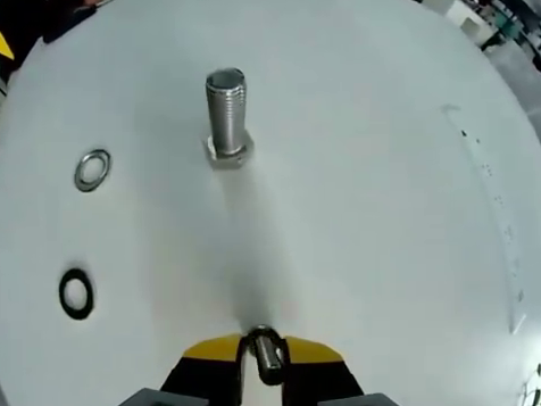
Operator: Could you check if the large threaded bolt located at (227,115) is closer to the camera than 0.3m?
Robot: yes
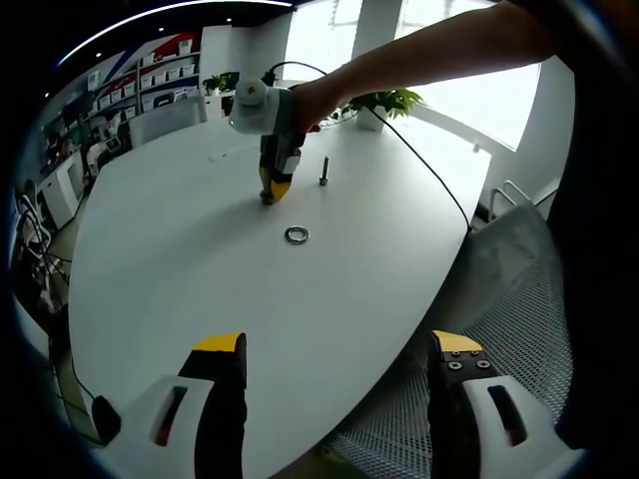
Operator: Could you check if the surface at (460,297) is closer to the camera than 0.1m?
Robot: no
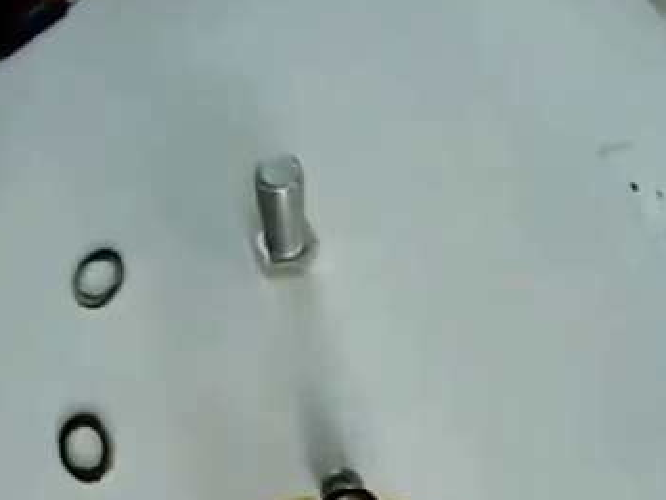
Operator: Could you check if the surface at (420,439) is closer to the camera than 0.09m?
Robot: no
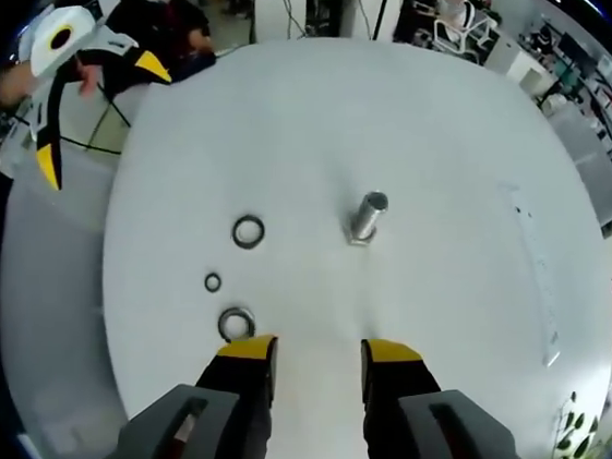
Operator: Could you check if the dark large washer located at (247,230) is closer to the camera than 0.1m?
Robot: no
